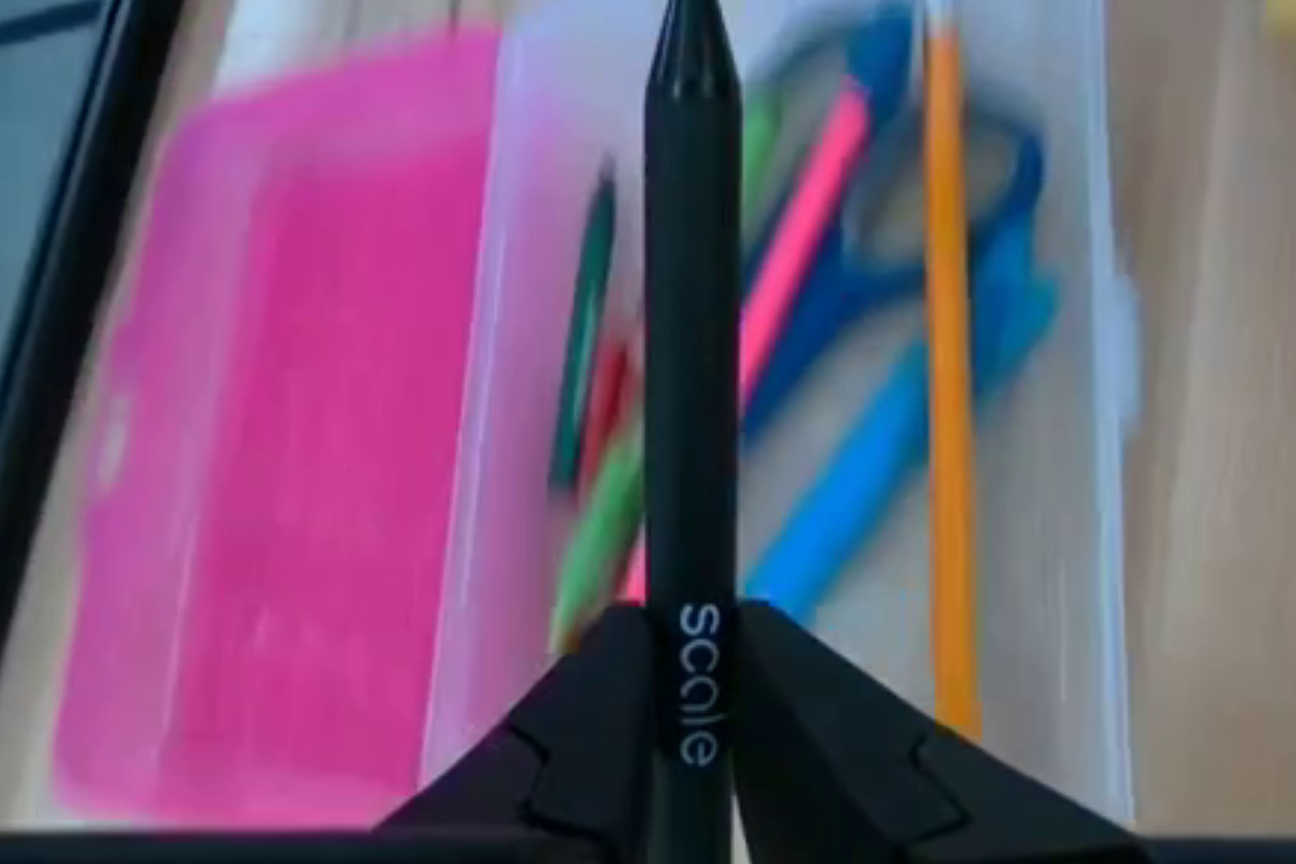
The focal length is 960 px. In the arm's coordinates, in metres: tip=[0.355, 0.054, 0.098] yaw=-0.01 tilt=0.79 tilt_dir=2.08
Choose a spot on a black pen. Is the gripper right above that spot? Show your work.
Black pen: at (690, 297)
Spot straight below the gripper: (883, 717)
Gap right in the picture ≈ 0.011 m (measured in the arm's xy plane; from this camera angle, the point appears left of the landing spot)
Gap up in the picture ≈ 0.030 m
Picture right, in the arm's axes = (cos(yaw), sin(yaw)) = (cos(-0.01), sin(-0.01)) = (1.000, -0.010)
Picture up, in the arm's axes = (-sin(yaw), cos(yaw)) = (0.010, 1.000)
Move = gap right * picture right + gap up * picture up = 0.011 * (1.000, -0.010) + 0.030 * (0.010, 1.000) = (0.011, 0.030) m
New position = tip + move = (0.355, 0.054) + (0.011, 0.030) = (0.366, 0.084) m
Length of the move = sqrt(0.011^2 + 0.030^2) = 0.032 m
Lined up (within 0.02 m)? 0.032 >= 0.02, so no
